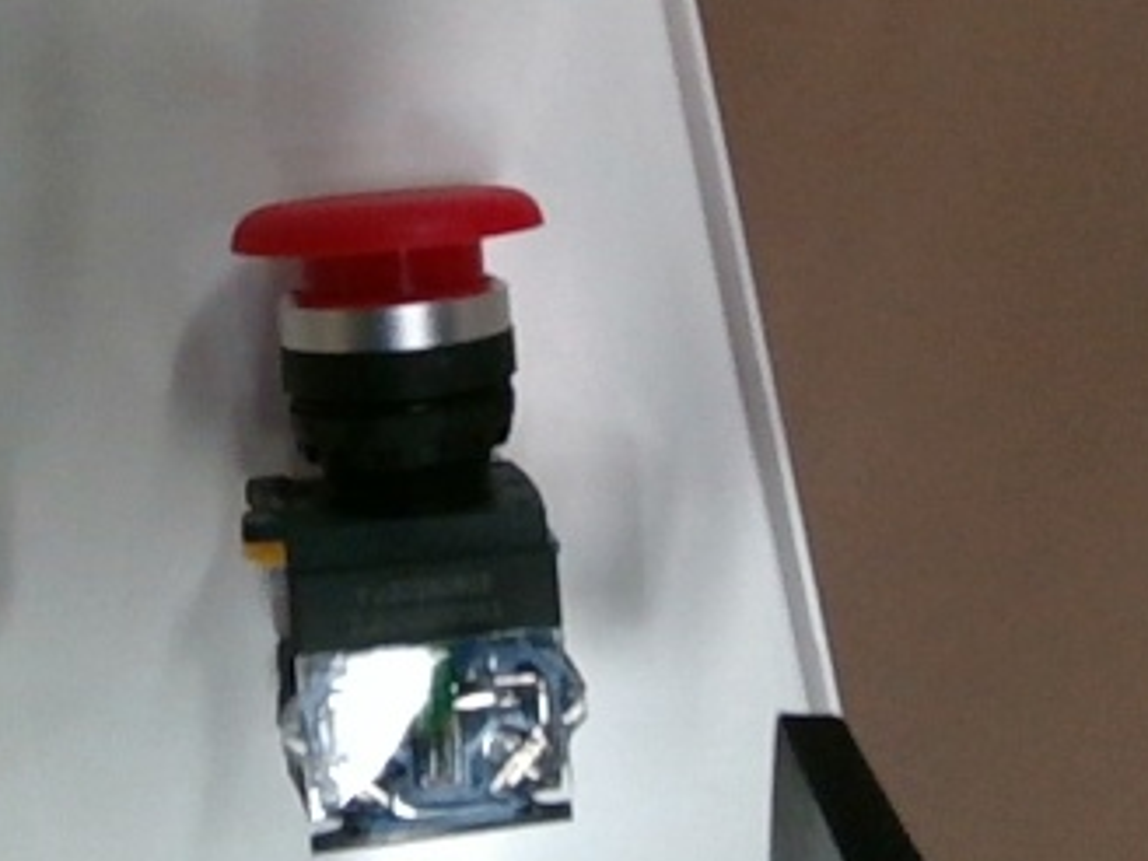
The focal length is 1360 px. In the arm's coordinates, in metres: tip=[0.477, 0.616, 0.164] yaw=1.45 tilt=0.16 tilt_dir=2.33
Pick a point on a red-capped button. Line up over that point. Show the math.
Red-capped button: pixel (372, 246)
Spot straight below the gripper: (388, 746)
Gap right in the image ≈ -0.001 m
Gap up in the image ≈ 0.060 m
Image right, in the arm's axes = (cos(yaw), sin(yaw)) = (cos(1.45), sin(1.45)) = (0.121, 0.993)
Image up, in the arm's axes = (-sin(yaw), cos(yaw)) = (-0.993, 0.121)
Move = gap right × image right + gap up × image up = -0.001 × (0.121, 0.993) + 0.060 × (-0.993, 0.121) = (-0.060, 0.006) m
New position = tip + move = (0.477, 0.616) + (-0.060, 0.006) = (0.417, 0.622) m
Distance to move = √((-0.060)² + 0.006²) = 0.060 m
Already lined up (within 0.02 m)? 0.060 ≥ 0.02, so no
